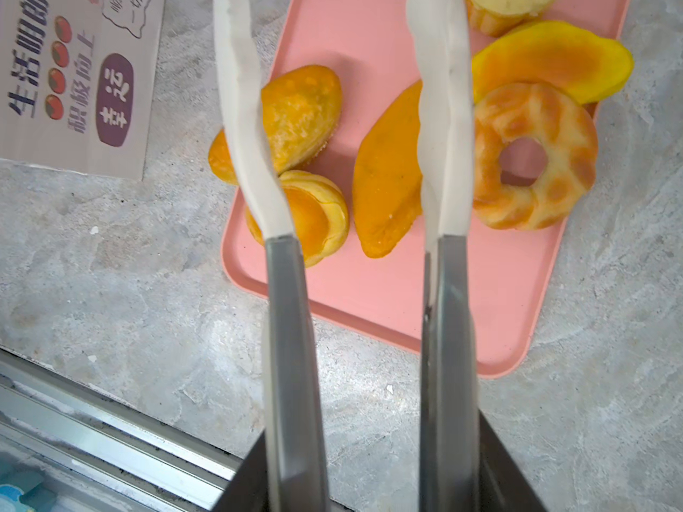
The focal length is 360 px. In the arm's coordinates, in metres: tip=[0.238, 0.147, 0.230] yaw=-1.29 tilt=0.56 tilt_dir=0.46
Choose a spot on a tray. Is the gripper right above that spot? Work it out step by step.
Tray: at (380, 303)
Going straight down, the gripper lands at: (399, 300)
Offset right in the picture ≈ -0.016 m
Offset up in the picture ≈ -0.003 m
Picture right, in the arm's axes = (cos(yaw), sin(yaw)) = (cos(-1.29), sin(-1.29)) = (0.277, -0.961)
Picture up, in the arm's axes = (-sin(yaw), cos(yaw)) = (0.961, 0.277)
Move = offset right × picture right + offset up × picture up = -0.016 × (0.277, -0.961) + (-0.003) × (0.961, 0.277) = (-0.007, 0.015) m
New position = tip + move = (0.238, 0.147) + (-0.007, 0.015) = (0.231, 0.162) m
Length of the move = √((-0.007)² + 0.015²) = 0.017 m
Lined up (within 0.02 m)? 0.017 < 0.02, so yes
